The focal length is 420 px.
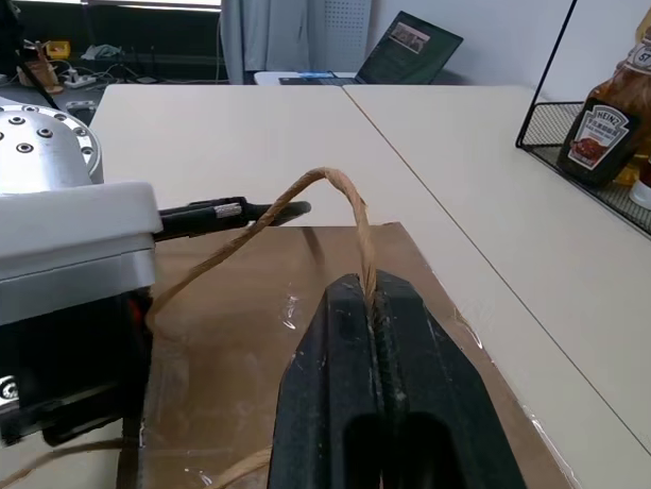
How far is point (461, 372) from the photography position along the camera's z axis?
64 mm

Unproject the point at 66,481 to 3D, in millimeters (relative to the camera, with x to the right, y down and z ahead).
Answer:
(-123, 113, 196)

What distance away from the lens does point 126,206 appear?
0.381 feet

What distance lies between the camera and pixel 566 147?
53.0 cm

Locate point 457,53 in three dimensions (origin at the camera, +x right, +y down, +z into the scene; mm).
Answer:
(323, -468, 1035)

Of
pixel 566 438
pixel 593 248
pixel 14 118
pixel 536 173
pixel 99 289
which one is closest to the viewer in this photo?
pixel 99 289

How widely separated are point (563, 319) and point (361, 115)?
1.392ft

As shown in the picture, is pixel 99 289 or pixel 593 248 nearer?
pixel 99 289

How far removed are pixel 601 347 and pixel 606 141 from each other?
0.951 feet

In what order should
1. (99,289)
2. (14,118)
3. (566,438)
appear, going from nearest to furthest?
(99,289) < (14,118) < (566,438)

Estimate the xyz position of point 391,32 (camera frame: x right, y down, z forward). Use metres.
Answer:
(0.192, -0.621, 1.232)

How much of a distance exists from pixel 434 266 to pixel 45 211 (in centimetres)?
31.4

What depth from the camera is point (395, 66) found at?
1137mm

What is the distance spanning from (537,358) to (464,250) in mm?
123

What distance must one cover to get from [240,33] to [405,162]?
4.021 feet

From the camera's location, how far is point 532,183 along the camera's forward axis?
51.9cm

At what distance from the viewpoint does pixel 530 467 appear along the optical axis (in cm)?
23.1

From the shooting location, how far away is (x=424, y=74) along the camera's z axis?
1.023 m

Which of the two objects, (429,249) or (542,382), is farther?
(429,249)

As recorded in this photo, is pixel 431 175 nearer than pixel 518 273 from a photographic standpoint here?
No

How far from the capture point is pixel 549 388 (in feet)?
0.915

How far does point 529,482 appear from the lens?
8.82 inches

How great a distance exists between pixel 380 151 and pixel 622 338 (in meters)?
0.334
